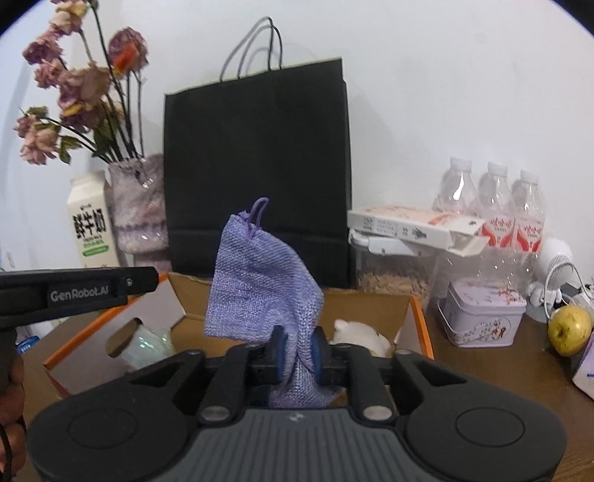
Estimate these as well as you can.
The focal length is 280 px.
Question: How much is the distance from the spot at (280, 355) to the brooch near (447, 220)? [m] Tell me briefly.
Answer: This image doesn't seem to have a brooch in it.

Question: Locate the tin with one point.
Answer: (482, 315)

